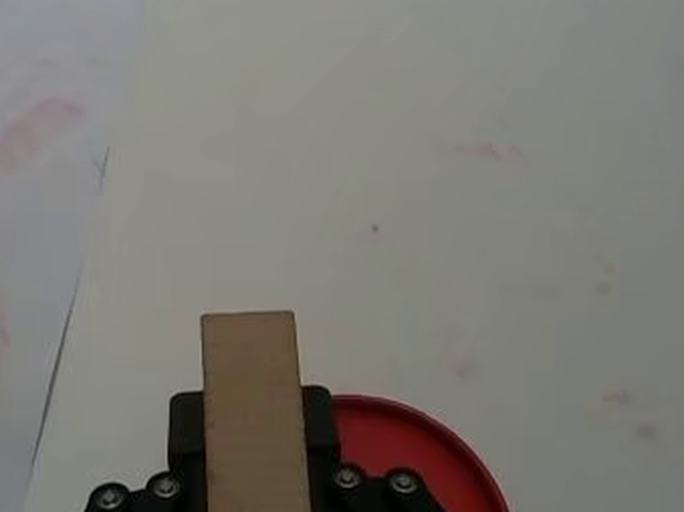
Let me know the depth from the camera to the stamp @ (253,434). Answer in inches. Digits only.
5.6
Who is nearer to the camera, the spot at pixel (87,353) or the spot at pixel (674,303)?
spot at pixel (87,353)
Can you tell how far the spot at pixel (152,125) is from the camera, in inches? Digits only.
9.0
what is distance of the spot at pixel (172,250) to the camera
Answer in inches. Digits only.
8.2
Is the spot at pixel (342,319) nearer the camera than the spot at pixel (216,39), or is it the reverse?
spot at pixel (342,319)
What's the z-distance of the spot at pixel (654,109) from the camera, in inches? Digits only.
10.7
